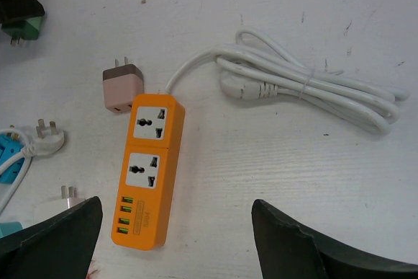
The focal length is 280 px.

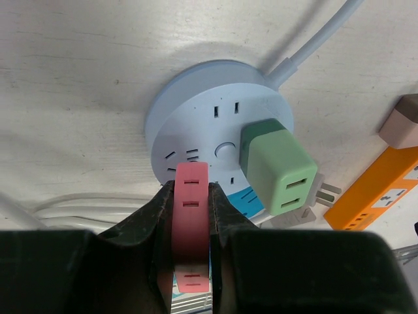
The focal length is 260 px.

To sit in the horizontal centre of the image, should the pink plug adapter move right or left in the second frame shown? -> left
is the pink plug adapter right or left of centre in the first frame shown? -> left
